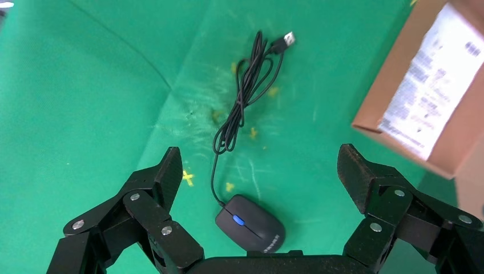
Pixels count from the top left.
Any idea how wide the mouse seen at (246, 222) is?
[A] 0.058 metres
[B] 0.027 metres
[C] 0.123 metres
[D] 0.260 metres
A
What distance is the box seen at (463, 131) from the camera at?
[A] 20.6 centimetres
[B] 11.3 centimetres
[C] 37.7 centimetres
C
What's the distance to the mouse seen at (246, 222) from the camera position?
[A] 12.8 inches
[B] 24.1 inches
A
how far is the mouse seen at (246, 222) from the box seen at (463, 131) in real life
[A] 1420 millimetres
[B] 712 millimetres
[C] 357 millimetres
C
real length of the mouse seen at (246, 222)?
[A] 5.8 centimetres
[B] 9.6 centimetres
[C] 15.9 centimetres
B
